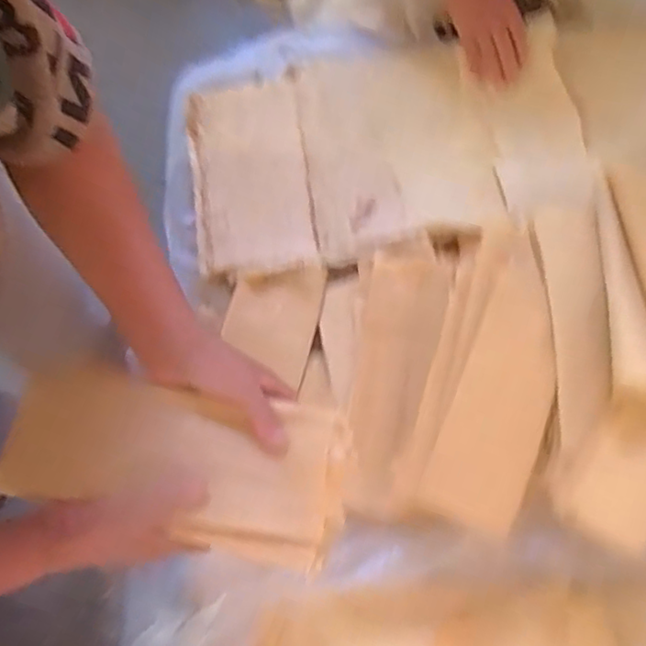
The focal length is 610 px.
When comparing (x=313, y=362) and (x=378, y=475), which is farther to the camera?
(x=313, y=362)

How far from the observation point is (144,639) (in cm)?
70.7

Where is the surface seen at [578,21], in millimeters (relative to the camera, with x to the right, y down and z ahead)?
(391, -461, 931)

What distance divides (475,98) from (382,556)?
61.1 cm

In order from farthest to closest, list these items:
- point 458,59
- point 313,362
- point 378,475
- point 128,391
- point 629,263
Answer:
point 458,59 → point 313,362 → point 378,475 → point 629,263 → point 128,391

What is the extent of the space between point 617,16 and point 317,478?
0.881 m

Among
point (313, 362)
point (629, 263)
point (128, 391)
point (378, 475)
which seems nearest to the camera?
point (128, 391)

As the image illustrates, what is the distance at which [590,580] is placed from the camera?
2.268ft

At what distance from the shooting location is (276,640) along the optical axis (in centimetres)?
73.3

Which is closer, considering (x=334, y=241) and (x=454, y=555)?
(x=454, y=555)

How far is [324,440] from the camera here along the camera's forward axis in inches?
18.91

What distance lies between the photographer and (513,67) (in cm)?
82.4

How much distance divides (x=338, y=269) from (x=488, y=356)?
23.0 cm

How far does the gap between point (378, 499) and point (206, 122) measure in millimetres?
536

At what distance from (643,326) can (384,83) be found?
48.7cm

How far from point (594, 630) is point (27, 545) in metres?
0.610

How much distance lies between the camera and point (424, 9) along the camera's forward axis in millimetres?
879

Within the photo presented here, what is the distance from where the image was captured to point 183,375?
0.492 metres

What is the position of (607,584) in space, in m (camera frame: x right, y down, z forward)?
(0.327, 0.301, 0.686)

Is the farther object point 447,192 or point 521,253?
point 447,192

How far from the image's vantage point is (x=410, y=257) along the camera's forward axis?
77.8 cm

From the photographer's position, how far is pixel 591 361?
0.624 meters

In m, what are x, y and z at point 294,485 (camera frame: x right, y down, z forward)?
(-0.023, 0.127, 0.471)
